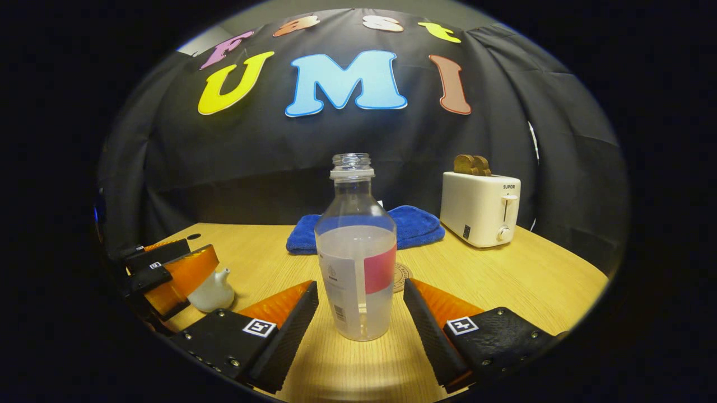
Report the depth value at pixel (266, 234).
about 44.7 cm

Report the depth value at pixel (417, 78).
about 42.5 cm

Report the depth value at the white toaster @ (480, 208).
about 29.0 cm

Report the depth value at the folded blue towel @ (417, 226).
about 38.5 cm

Report the depth value at the round coaster @ (400, 277).
about 25.3 cm

Report the depth value at pixel (329, 239).
about 10.6 cm

Tell me how far it is between the round coaster @ (400, 277) and the folded blue towel @ (417, 226).
about 16.6 cm

From the camera, how far is pixel (366, 127)?
about 46.0 cm

